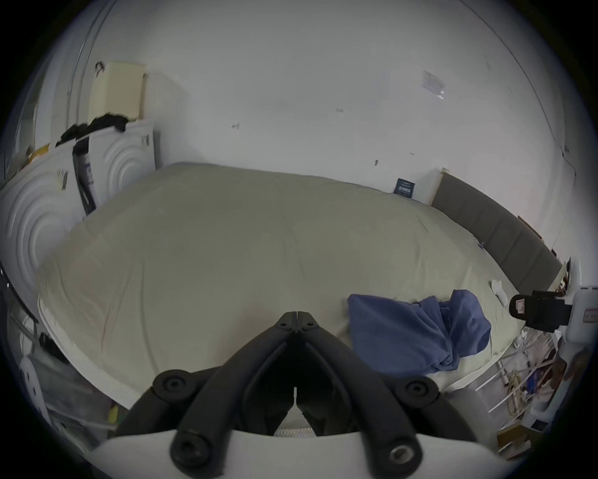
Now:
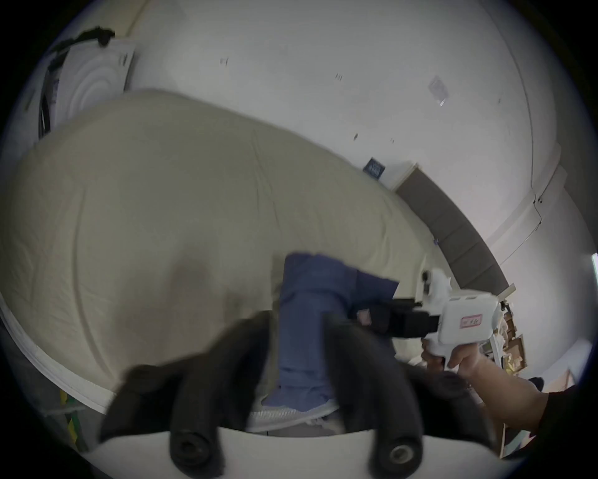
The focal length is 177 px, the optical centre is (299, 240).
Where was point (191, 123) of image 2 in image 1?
[222, 193]
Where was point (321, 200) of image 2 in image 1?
[348, 240]
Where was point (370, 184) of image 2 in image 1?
[402, 205]
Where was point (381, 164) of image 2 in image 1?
[409, 181]
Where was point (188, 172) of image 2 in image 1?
[226, 241]
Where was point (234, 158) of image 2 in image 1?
[263, 220]
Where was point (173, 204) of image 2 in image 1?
[217, 270]
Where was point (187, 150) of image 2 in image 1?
[222, 221]
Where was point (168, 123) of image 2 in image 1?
[202, 197]
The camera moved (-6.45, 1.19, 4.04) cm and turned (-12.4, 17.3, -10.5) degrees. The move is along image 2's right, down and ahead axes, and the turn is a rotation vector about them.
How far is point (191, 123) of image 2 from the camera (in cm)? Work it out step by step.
Match in image 1: (222, 193)
Lens distortion: too large to triangulate
Depth ≈ 42.7 cm
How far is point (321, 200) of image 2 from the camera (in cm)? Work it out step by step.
Match in image 1: (348, 240)
Lens distortion: small
Without the rotation = (348, 240) rotated by (12.4, -17.3, 10.5) degrees = (297, 206)
Shift in x = 297 - 321 = -24 px
Pixels from centre = 297 - 299 = -2 px
Depth = (focal length × move right - pixels from centre × move ahead) / shift = (177 × (-6.45) - (-2) × 4.04) / (-24) = (-1141.65 - (-8.08)) / (-24) = -1133.57 / (-24) = 47.2 cm
